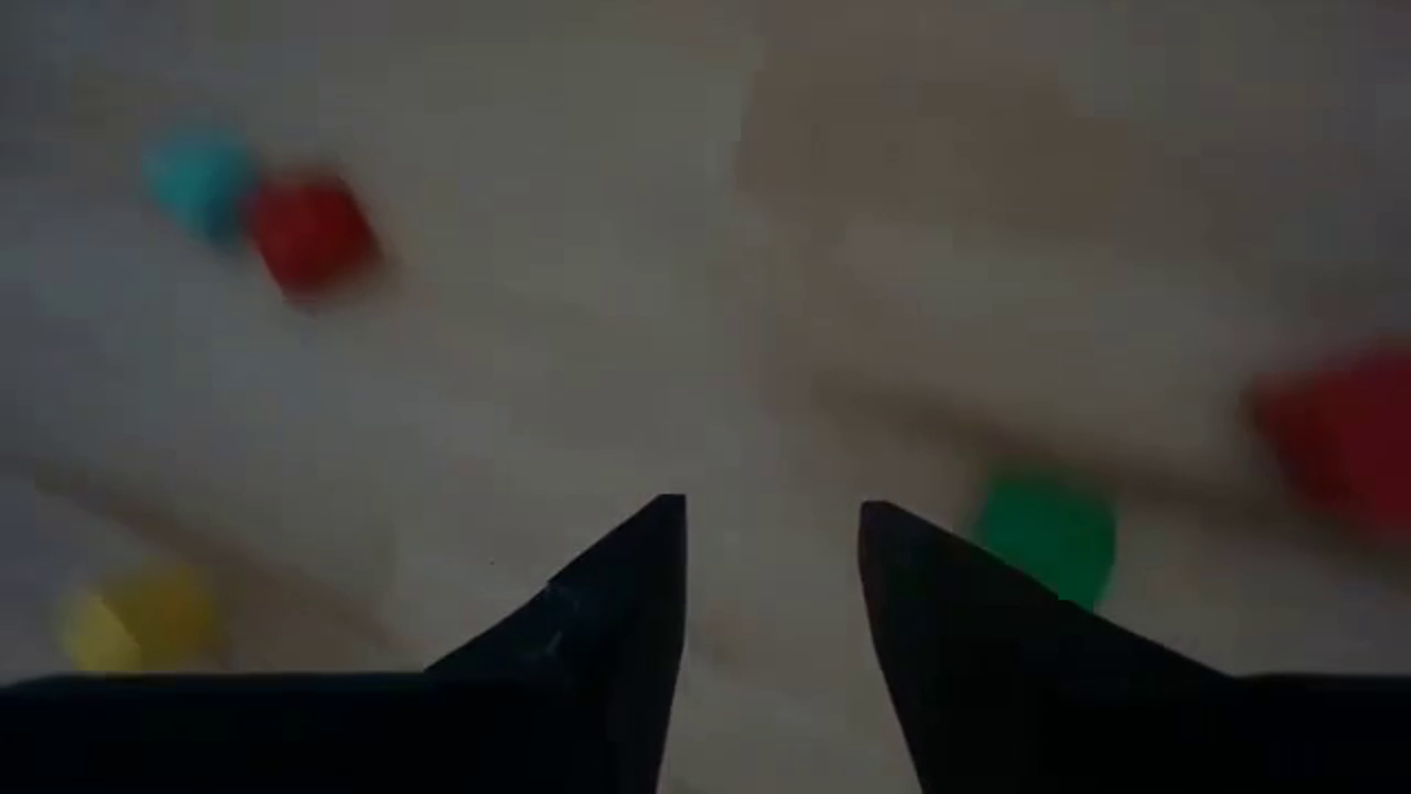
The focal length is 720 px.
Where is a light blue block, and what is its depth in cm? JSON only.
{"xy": [199, 166], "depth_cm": 24.8}
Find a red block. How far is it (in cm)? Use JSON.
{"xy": [311, 230], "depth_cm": 23.5}
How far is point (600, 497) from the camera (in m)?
0.230
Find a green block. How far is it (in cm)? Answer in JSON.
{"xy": [1046, 528], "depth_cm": 17.8}
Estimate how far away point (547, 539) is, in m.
0.236
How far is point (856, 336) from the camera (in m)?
0.203
